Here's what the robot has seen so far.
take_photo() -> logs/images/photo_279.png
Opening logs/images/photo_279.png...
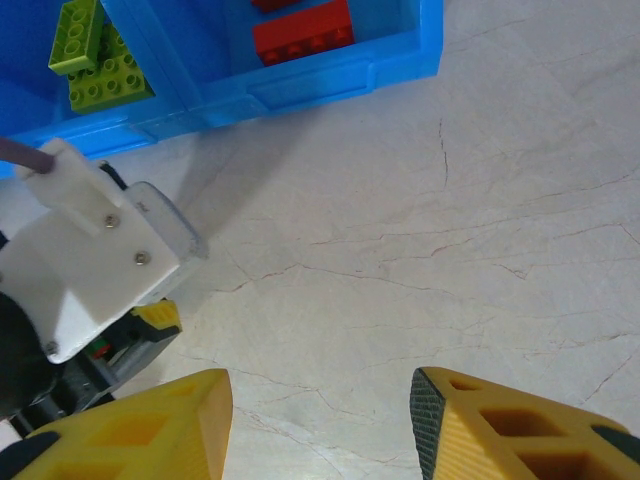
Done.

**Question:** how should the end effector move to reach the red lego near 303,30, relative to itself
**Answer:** 0.010m left, 0.083m up, 0.215m forward

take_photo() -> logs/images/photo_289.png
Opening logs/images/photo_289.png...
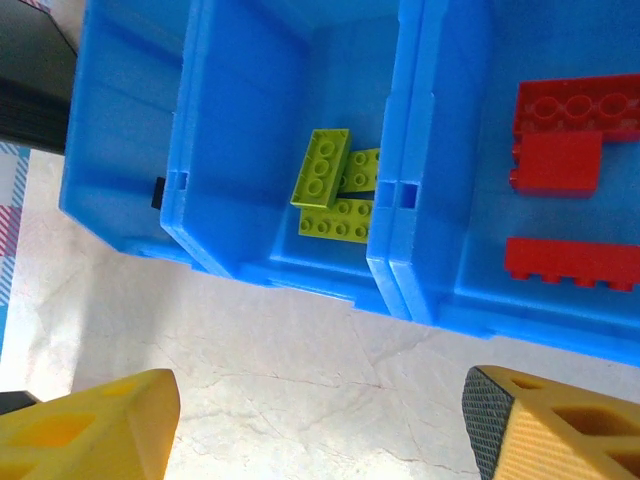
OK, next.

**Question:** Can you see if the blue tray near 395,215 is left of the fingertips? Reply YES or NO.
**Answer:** NO

